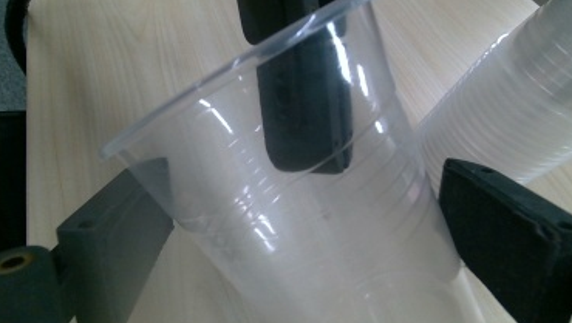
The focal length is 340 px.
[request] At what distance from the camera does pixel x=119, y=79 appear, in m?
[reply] About 0.219 m.
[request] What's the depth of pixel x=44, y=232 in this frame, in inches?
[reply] 6.2 in, roughly.
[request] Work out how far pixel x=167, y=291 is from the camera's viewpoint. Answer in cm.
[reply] The camera is 15.8 cm from pixel x=167, y=291.
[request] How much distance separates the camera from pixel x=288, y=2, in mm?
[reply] Somewhere near 84 mm.
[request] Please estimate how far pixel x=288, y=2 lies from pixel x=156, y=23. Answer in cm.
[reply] I'd say 21.3 cm.
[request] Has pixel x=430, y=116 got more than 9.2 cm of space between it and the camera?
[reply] Yes
